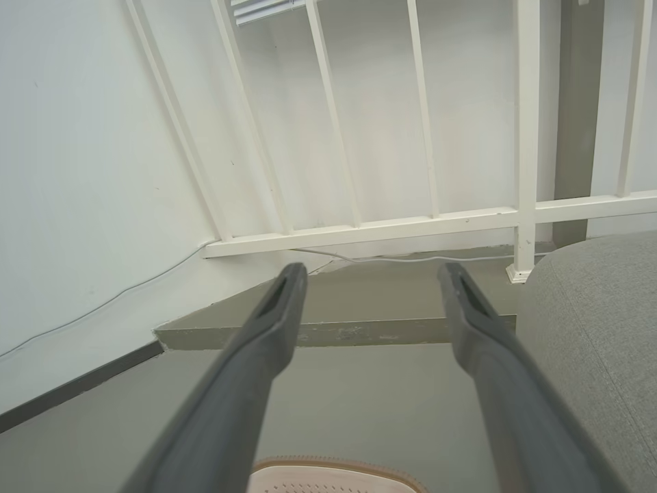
- which of point x=276, y=335 and point x=61, y=335 does the camera see from farther away
- Point x=61, y=335
- Check: point x=72, y=34 nearer than 30 centimetres to camera? (Y/N)
- N
- Give me the depth of point x=297, y=192.
- 107.3 centimetres
- Tell me the distance from the viewpoint to point x=31, y=312.
- 84.4 centimetres
- Point x=592, y=150 or point x=421, y=431: which one is nearer the camera?
- Point x=421, y=431
- how far apart point x=592, y=150 and point x=61, y=335
- 141.5 centimetres
